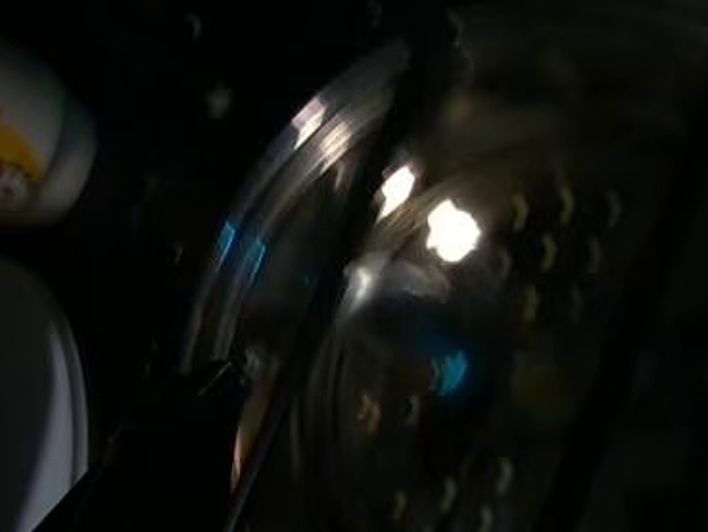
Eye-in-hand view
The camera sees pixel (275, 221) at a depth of 0.275 metres.
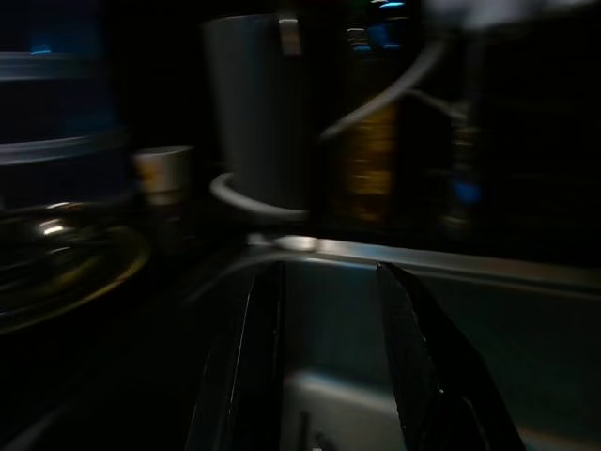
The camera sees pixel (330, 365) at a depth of 0.471 metres.
